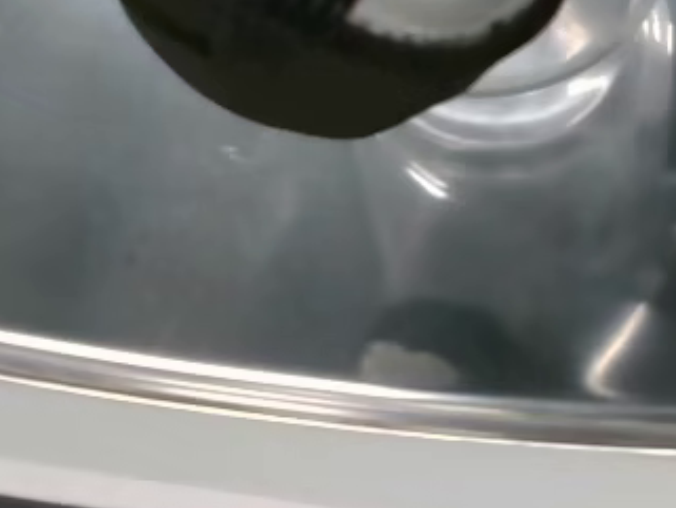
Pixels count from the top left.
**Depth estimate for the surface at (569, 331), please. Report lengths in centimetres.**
16.3

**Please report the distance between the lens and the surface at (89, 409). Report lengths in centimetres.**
17.9

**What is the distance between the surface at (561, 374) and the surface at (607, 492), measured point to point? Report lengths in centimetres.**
1.7

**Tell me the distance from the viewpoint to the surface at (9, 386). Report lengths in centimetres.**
18.2

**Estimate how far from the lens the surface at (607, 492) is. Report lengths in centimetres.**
16.2

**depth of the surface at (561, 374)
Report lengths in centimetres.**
16.0

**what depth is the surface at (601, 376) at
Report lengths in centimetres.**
15.9

